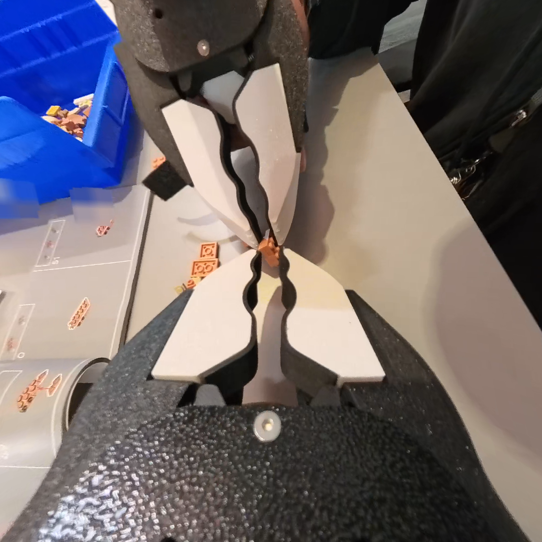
**Question:** How much is the distance from the blue bin at column 58, row 96 to the pale table at column 366, row 205? A rough figure will do. Tell me briefly.
**Answer:** Somewhere around 460 mm.

**Question:** Tell which is farther away: the blue bin at column 58, row 96 or the pale table at column 366, row 205. Tell me briefly.
**Answer:** The more distant is the blue bin.

**Question:** How far is the surface at column 50, row 94 from the surface at column 117, row 293? A rough figure will do. Tell me briefly.
**Answer:** Best guess: 352 mm.

**Question:** How far does the camera sit from the surface at column 111, row 87? A rough figure will do. Tell me briefly.
**Answer:** It's about 248 mm away.

